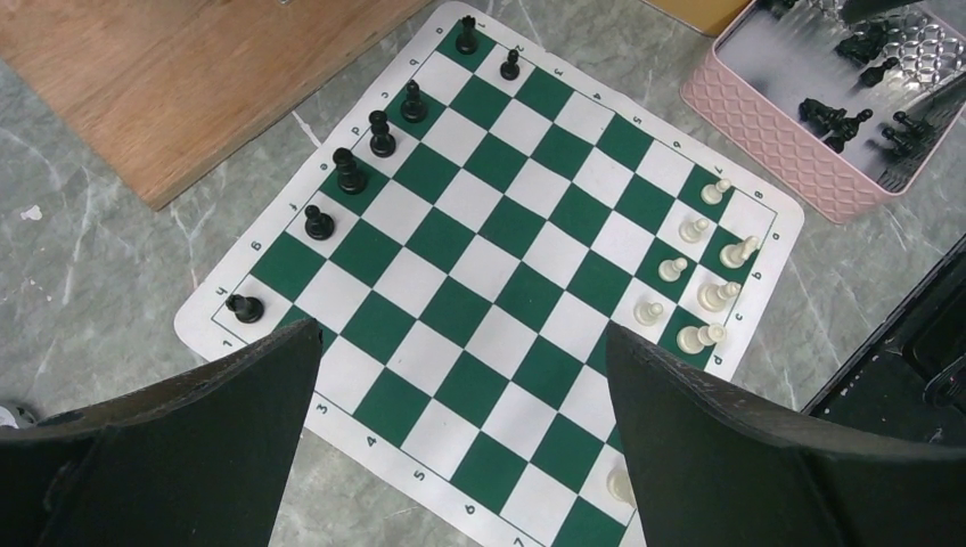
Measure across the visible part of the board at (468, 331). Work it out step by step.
Physical span ≈ 33.1 cm
Edge pixels: (380, 476), (616, 92)
Span in the image = √((616 − 380)² + (476 − 92)²) = 451 px
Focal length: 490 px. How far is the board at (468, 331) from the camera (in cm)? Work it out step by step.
Depth = focal length × physical span ÷ span in the image = 490 × 33.1 ÷ 451 = 36.0 cm
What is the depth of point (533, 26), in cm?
40.6
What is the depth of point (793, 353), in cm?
35.2
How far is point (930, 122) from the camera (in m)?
0.400
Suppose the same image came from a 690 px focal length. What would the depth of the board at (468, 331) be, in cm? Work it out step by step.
Depth = focal length × physical span ÷ span in the image = 690 × 33.1 ÷ 451 = 50.6 cm
